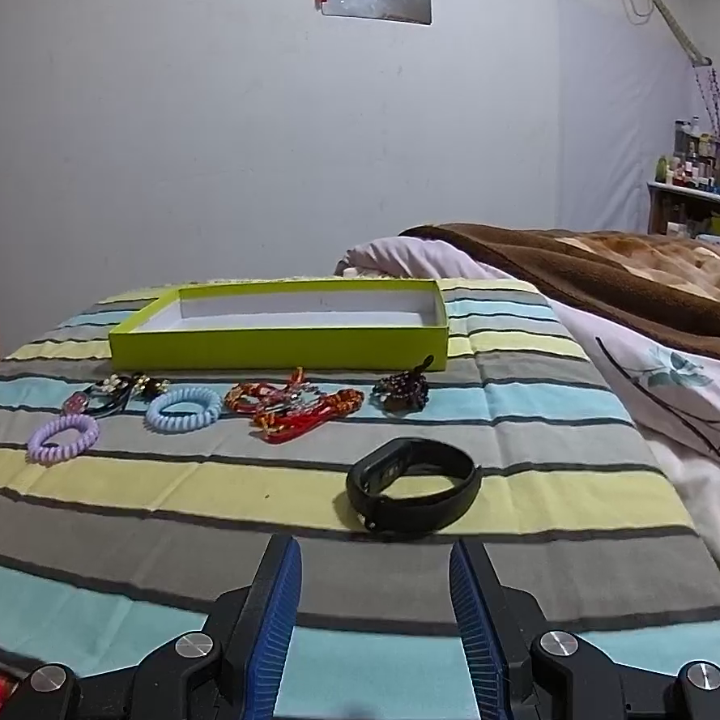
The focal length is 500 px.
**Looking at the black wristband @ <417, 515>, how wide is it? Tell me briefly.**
About 6.2 cm, judging by the image.

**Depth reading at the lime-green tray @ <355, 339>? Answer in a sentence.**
It's roughly 36.0 cm from the lens.

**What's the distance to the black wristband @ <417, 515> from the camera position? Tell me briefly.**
Roughly 21.4 cm.

